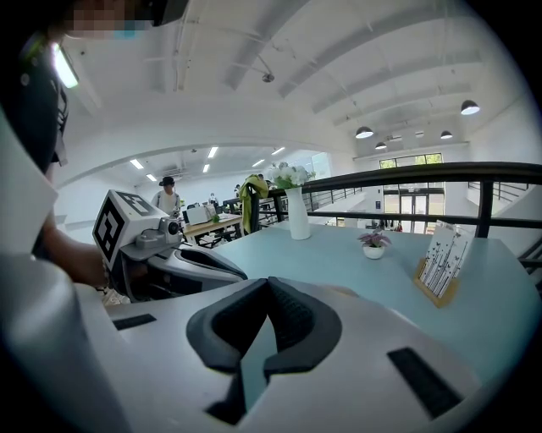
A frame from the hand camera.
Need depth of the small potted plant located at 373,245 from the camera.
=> 1.0 feet
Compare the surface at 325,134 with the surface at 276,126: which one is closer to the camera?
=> The surface at 276,126
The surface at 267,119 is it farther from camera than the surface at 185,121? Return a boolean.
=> True
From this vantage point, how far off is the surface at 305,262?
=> 1.3 feet
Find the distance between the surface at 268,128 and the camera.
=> 9.2 feet
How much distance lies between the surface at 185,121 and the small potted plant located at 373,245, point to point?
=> 9.8 feet
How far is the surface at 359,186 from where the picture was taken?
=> 1.9 feet
